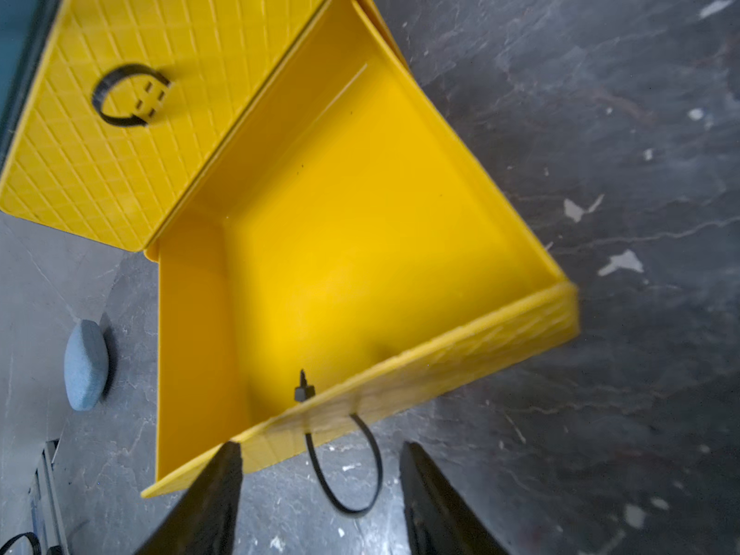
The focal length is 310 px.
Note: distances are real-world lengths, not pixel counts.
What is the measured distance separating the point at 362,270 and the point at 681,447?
130mm

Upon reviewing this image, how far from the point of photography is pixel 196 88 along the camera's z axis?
13.2 centimetres

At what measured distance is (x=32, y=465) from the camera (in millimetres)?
432

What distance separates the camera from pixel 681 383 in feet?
0.351

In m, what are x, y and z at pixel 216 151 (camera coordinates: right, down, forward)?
(-0.083, -0.064, 0.157)

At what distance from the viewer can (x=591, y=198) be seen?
13.2 cm

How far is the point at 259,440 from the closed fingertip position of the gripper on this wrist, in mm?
30

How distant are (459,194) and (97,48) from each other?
164 millimetres

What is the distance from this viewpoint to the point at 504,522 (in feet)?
0.388

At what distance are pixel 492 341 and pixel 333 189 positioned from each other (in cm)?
15.3

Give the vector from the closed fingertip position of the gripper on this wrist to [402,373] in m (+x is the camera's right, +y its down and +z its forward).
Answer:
(0.022, -0.026, -0.007)

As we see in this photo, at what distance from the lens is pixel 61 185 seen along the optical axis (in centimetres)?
13.5

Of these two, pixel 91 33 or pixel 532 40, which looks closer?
pixel 91 33

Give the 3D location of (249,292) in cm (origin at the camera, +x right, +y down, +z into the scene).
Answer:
(-9.5, 1.1, 23.0)

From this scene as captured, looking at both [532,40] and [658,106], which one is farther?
[532,40]

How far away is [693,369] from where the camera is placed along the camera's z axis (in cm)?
10.7

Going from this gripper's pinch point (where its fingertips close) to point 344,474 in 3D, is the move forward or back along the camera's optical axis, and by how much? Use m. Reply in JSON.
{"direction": "forward", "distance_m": 0.060}

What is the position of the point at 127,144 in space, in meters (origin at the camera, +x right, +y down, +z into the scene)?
(-0.118, -0.060, 0.136)

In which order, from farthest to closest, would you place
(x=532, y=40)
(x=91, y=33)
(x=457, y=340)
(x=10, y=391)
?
(x=10, y=391) → (x=532, y=40) → (x=91, y=33) → (x=457, y=340)

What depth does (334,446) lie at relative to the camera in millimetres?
161

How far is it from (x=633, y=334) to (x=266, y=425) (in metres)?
0.122

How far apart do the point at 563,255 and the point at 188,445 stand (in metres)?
0.199

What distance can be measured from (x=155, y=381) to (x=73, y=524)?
0.678 ft

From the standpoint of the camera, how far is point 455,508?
7.7 centimetres

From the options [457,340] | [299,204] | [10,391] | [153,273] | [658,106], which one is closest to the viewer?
[457,340]

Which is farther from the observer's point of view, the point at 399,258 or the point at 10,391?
the point at 10,391

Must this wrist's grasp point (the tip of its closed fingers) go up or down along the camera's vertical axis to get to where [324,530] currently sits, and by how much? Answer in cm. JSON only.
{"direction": "down", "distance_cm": 6.6}
